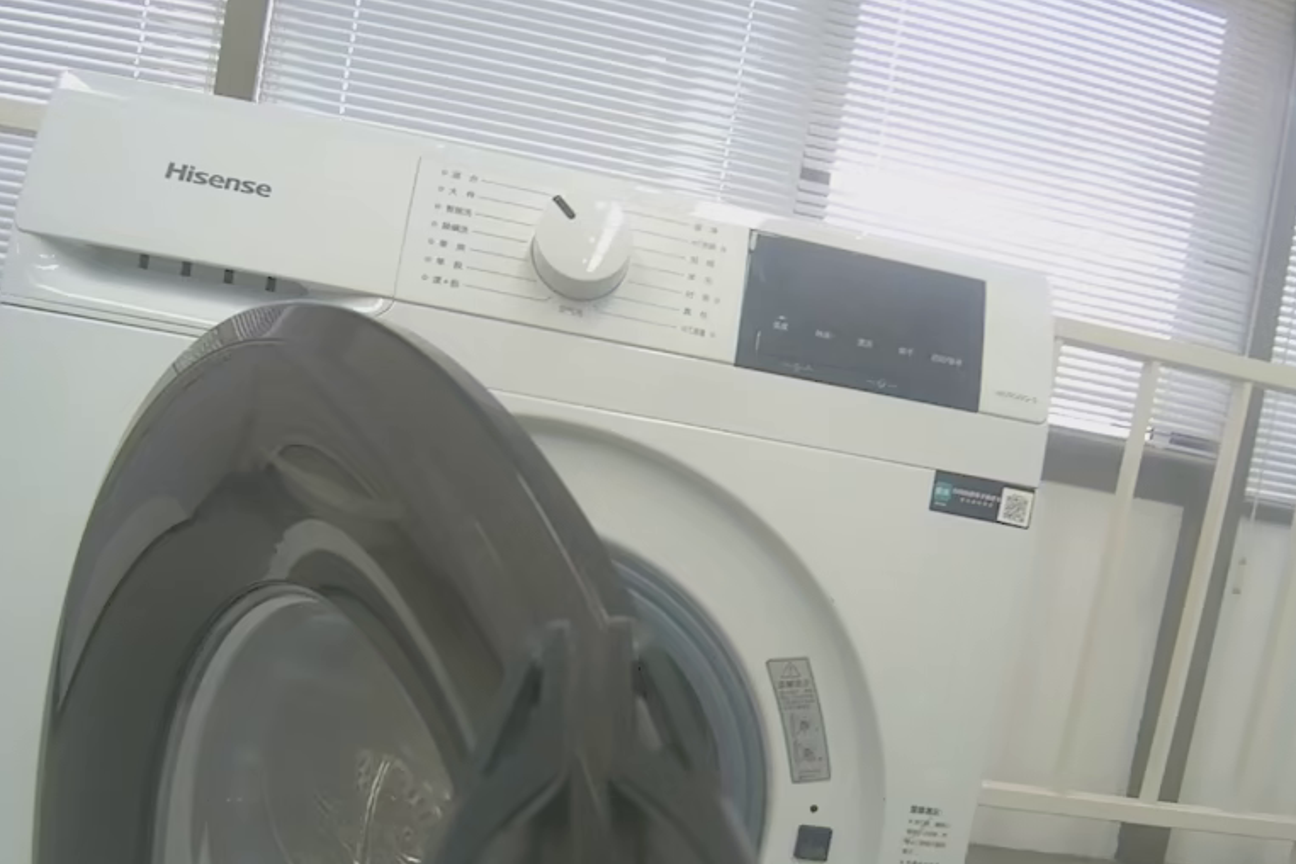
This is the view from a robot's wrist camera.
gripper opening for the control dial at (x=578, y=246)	2.1 inches
